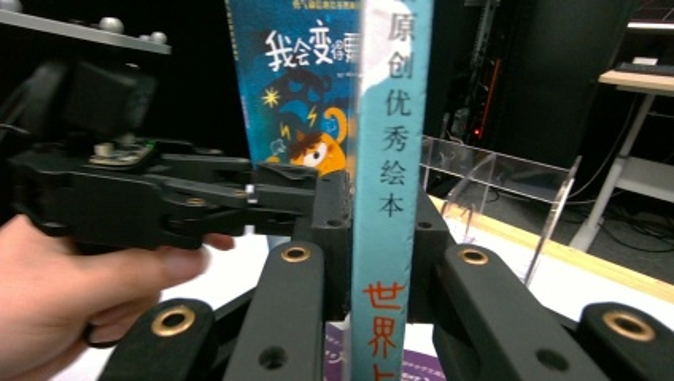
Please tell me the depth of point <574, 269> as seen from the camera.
Approx. 40.5 cm.

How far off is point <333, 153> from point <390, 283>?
Approx. 33.0 cm.

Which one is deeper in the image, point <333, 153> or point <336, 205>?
Point <333, 153>.

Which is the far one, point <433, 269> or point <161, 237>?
Point <161, 237>.

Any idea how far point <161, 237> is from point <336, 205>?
Approx. 8.6 cm.

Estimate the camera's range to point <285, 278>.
Approx. 6.5 cm.

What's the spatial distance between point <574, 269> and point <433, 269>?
Approx. 42.3 cm.

